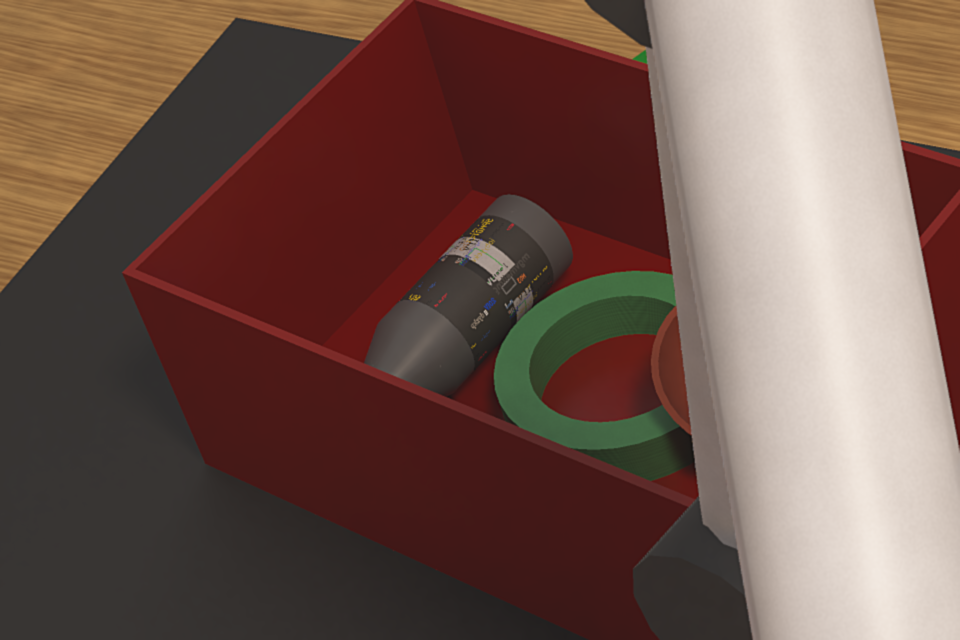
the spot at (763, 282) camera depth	2.0 ft.
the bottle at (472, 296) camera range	4.0 ft.
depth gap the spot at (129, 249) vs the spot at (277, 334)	0.8 ft.
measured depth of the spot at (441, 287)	4.0 ft.
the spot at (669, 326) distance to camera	3.8 ft.
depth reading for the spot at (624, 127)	4.0 ft.
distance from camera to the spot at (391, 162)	4.2 ft.
